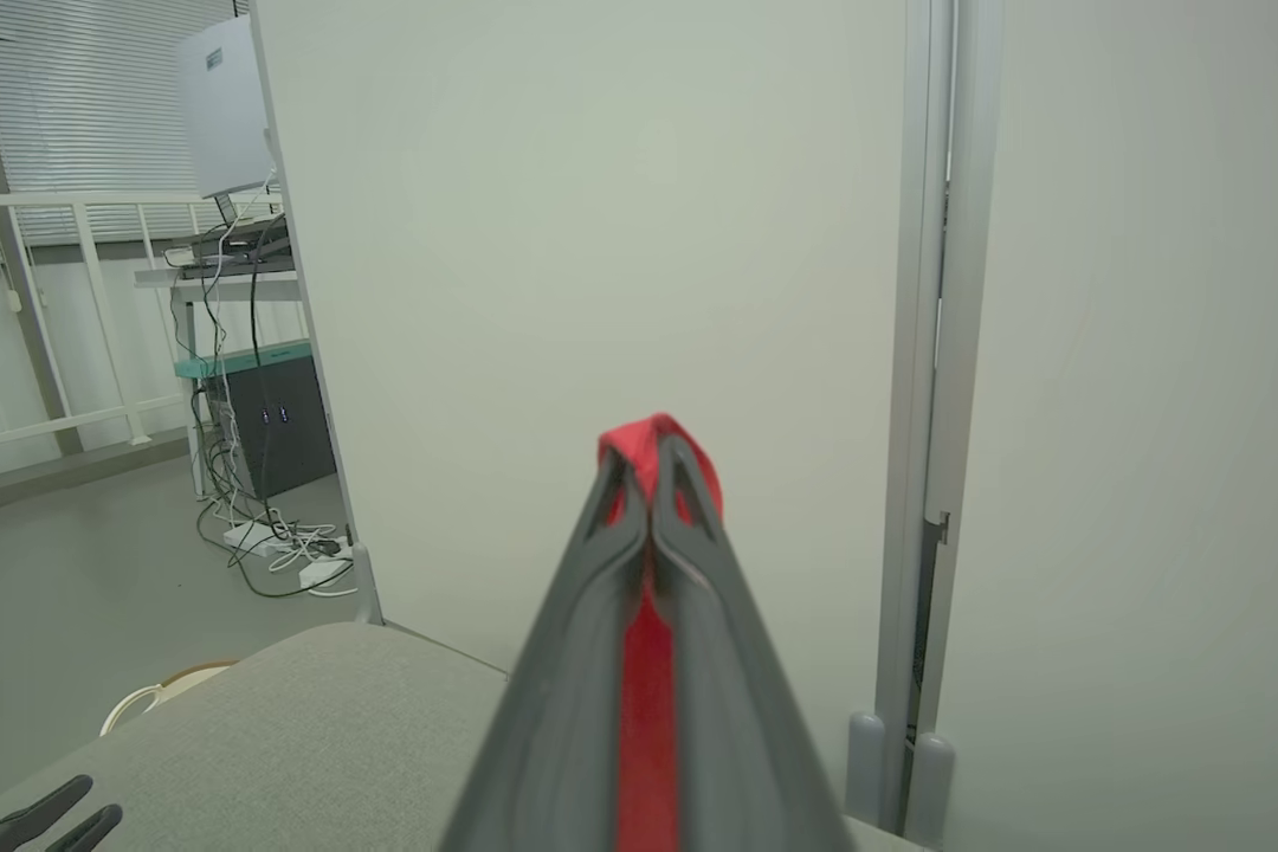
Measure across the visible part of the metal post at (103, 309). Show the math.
Real span ≈ 99.2 cm
Opposite edges: (75, 204), (140, 443)
Span in the image = √((140 - 75)² + (443 - 204)²) = 248 px
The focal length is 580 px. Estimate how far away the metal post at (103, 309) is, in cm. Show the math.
Distance from the camera = focal length × real span / span in the image = 580 × 99.2 / 248 = 232.0 cm
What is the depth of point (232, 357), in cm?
182.9
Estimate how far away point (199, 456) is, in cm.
192.3
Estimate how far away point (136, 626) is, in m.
1.343
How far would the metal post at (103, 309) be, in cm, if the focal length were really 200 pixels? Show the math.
Distance from the camera = focal length × real span / span in the image = 200 × 99.2 / 248 = 80.0 cm
